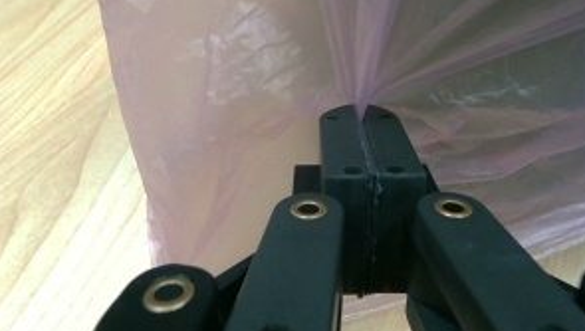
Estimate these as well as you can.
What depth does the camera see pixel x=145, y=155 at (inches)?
7.9 in
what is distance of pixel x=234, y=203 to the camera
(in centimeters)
18.4 cm
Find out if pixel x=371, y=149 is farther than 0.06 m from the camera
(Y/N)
Y
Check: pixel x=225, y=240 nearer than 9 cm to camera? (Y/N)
N
